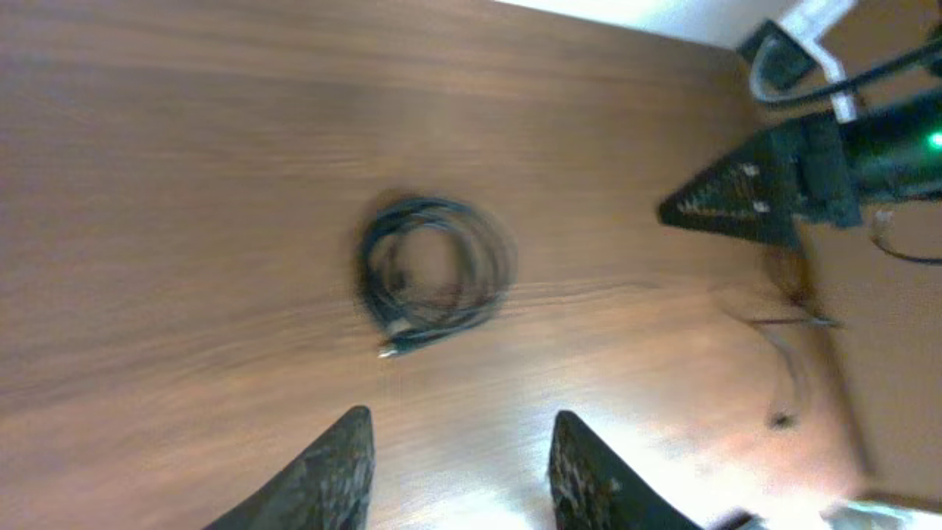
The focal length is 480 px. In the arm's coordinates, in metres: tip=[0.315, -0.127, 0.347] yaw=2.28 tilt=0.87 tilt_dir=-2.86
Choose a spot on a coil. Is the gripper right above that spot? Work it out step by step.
Coil: pixel (374, 280)
Going straight down, the gripper lands at: (278, 419)
Offset right in the picture: about 0.072 m
Offset up in the picture: about 0.132 m
Picture right, in the arm's axes = (cos(yaw), sin(yaw)) = (cos(2.28), sin(2.28)) = (-0.651, 0.759)
Picture up, in the arm's axes = (-sin(yaw), cos(yaw)) = (-0.759, -0.651)
Move = offset right * picture right + offset up * picture up = 0.072 * (-0.651, 0.759) + 0.132 * (-0.759, -0.651) = (-0.147, -0.031) m
Goal = tip + move = (0.315, -0.127) + (-0.147, -0.031) = (0.168, -0.158) m
Distance to move = sqrt((-0.147)^2 + (-0.031)^2) = 0.150 m
Lined up (within 0.02 m)? 0.150 >= 0.02, so no
